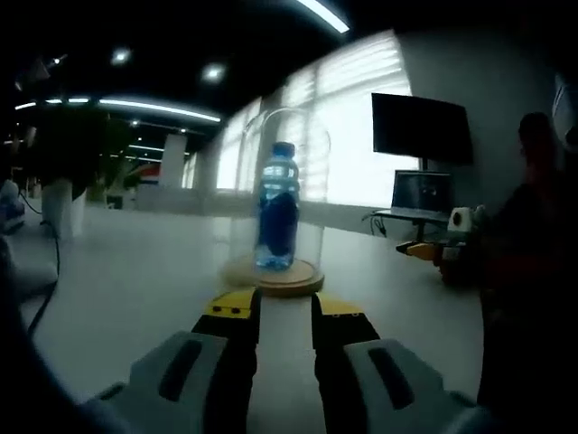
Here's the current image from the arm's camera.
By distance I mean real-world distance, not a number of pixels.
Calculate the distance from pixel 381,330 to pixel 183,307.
21.3 cm
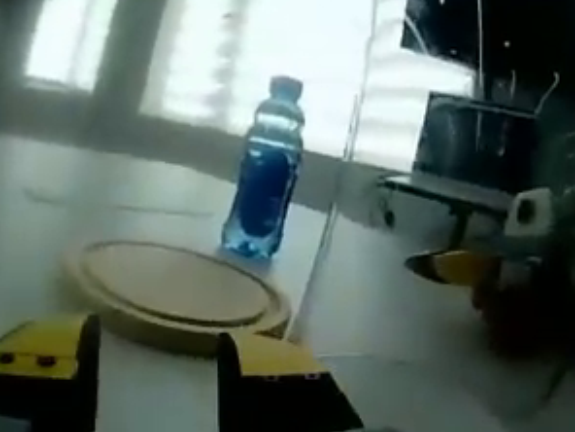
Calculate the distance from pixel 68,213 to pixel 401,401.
43.8 cm
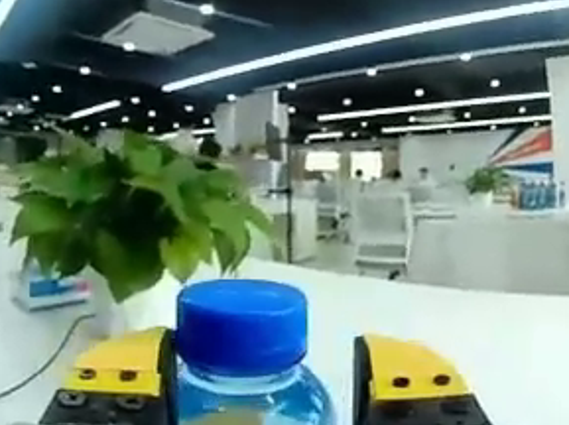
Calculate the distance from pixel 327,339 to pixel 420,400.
61.8 cm
